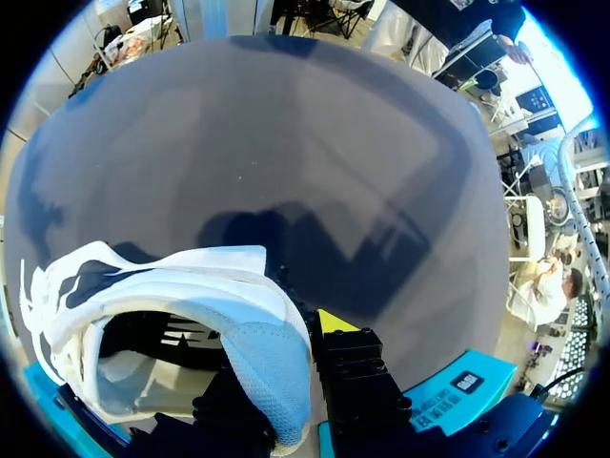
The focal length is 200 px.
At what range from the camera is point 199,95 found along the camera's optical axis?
19.4 centimetres

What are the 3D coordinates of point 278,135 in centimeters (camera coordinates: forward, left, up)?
(21.3, 2.8, 11.3)

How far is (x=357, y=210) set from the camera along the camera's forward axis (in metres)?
0.228

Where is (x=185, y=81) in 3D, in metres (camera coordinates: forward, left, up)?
(0.189, 0.169, 0.219)

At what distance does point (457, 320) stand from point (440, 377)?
11.5 centimetres

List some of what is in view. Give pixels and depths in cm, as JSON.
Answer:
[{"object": "shoe", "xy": [206, 286], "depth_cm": 7.9}]

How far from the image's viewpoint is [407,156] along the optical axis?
25.3 centimetres

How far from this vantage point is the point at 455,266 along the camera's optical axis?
0.868ft

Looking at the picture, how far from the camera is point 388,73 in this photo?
0.877 ft

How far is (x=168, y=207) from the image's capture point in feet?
0.597

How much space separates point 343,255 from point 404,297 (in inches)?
4.35

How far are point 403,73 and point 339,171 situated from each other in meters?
0.310

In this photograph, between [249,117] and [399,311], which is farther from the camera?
[399,311]

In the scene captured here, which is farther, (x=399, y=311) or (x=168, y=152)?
(x=399, y=311)

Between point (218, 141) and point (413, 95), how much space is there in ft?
1.159

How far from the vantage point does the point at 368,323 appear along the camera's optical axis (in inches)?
8.74

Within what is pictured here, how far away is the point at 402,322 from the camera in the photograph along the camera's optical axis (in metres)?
0.234
